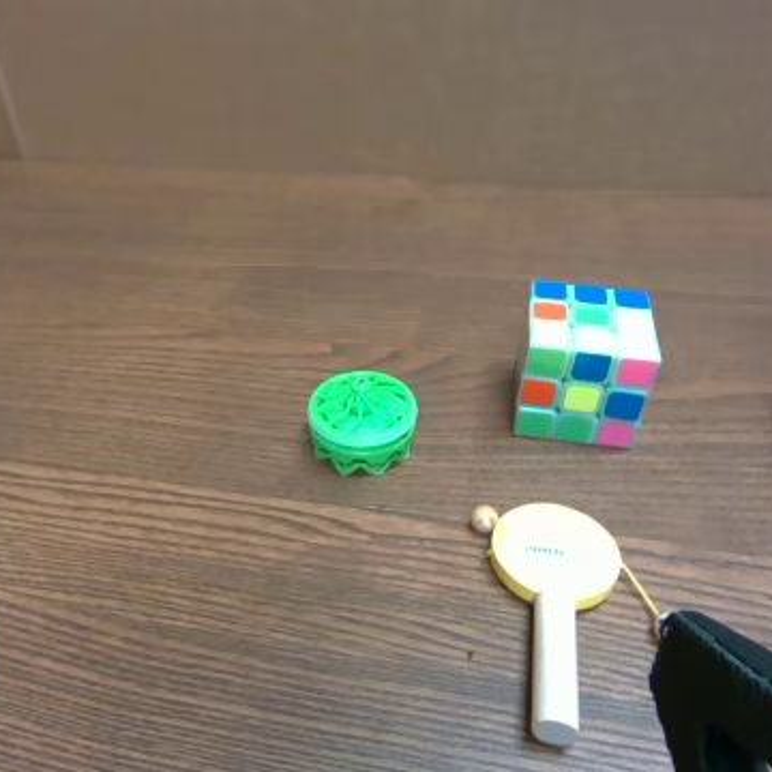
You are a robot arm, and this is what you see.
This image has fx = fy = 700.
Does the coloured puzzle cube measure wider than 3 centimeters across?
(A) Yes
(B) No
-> (A) Yes
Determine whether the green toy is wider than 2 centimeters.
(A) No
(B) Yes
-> (B) Yes
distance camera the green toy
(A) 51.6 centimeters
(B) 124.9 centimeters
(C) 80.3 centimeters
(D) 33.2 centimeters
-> (D) 33.2 centimeters
